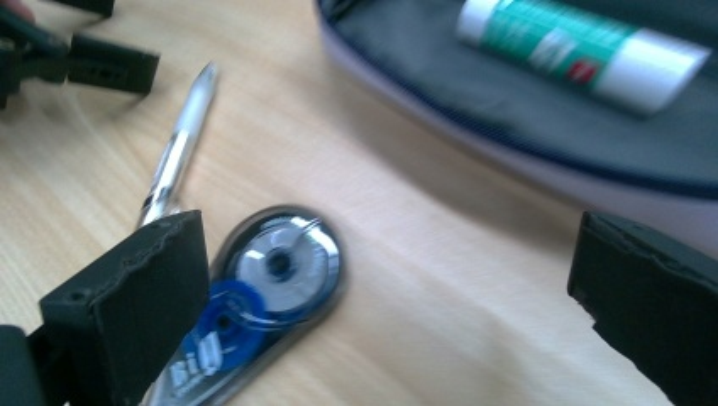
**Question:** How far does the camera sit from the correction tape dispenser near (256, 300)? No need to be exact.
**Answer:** About 0.13 m.

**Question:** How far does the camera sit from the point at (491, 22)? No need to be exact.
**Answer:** About 0.17 m.

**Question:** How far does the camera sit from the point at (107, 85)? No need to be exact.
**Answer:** About 0.19 m.

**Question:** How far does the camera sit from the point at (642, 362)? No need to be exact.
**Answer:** About 0.07 m.

